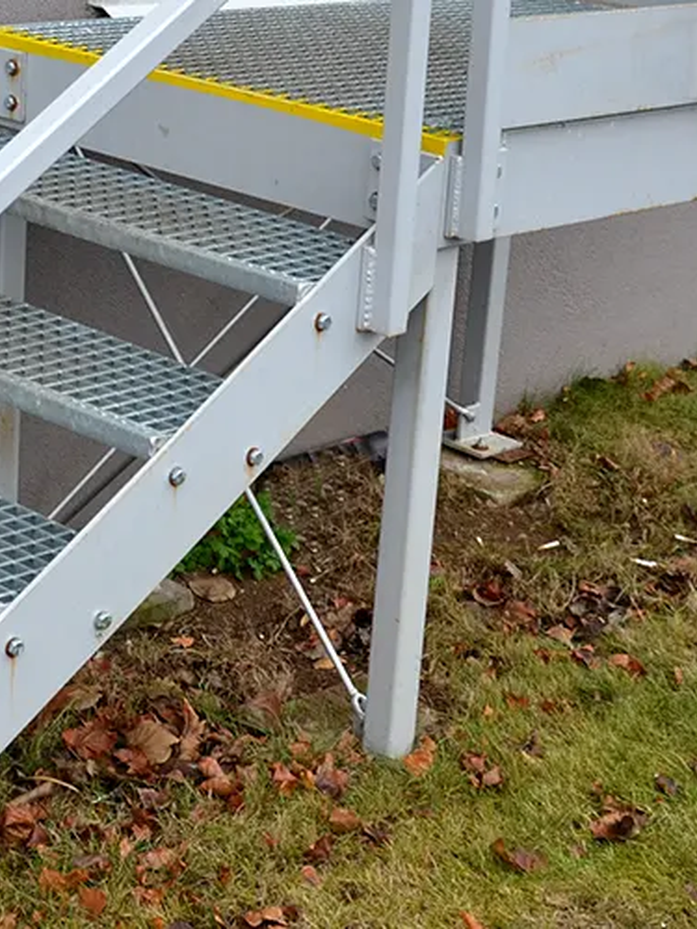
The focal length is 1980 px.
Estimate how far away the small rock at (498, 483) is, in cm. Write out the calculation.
Edge pixels: (441, 465), (543, 484)
Physical size ≈ 27.2 cm
Size in pixels = √((543 - 441)² + (484 - 465)²) = 104 px
Distance from the camera = focal length · physical size / size in pixels = 1980 · 27.2 / 104 = 517.8 cm
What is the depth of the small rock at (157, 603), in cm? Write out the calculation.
Edge pixels: (126, 626), (192, 592)
Physical size ≈ 16.3 cm
Size in pixels = √((192 - 126)² + (626 - 592)²) = 74 px
Distance from the camera = focal length · physical size / size in pixels = 1980 · 16.3 / 74 = 436.1 cm
